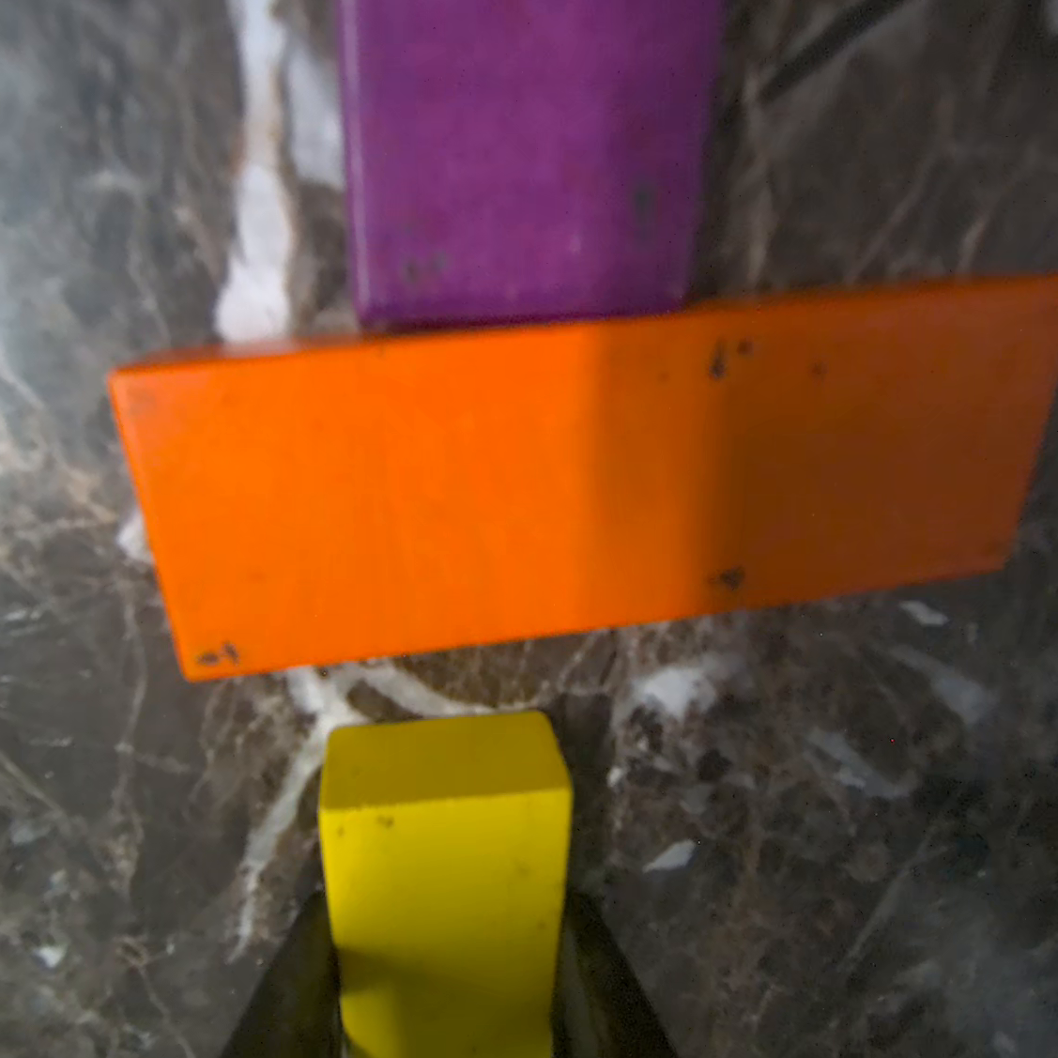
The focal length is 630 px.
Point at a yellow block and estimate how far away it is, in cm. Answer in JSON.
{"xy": [449, 794], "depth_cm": 7.4}
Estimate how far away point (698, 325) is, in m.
0.06
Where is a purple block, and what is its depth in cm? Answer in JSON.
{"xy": [524, 94], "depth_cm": 4.8}
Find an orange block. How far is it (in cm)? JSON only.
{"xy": [411, 493], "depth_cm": 5.8}
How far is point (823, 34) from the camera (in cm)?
6.0
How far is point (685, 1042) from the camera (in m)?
0.12
